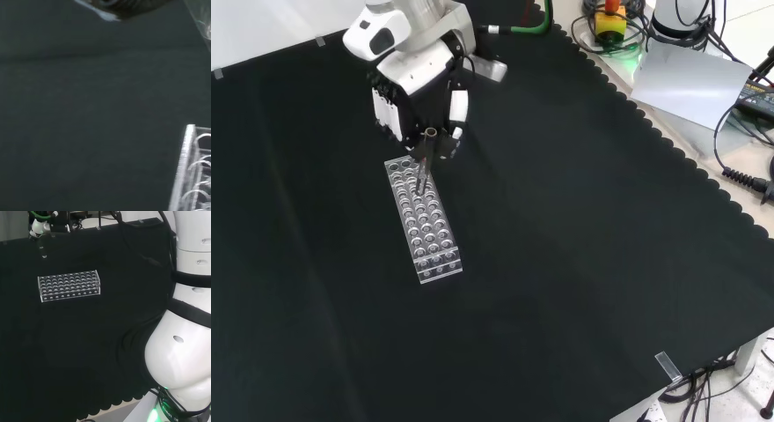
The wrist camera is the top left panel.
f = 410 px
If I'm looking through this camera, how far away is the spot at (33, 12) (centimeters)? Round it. 61 centimeters
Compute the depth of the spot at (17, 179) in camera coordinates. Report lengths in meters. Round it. 0.44 meters
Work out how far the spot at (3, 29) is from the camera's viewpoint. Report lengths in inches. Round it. 24 inches
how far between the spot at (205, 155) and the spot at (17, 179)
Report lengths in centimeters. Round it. 20 centimeters
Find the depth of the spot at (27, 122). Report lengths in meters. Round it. 0.48 meters
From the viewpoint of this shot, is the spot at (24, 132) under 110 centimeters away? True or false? True
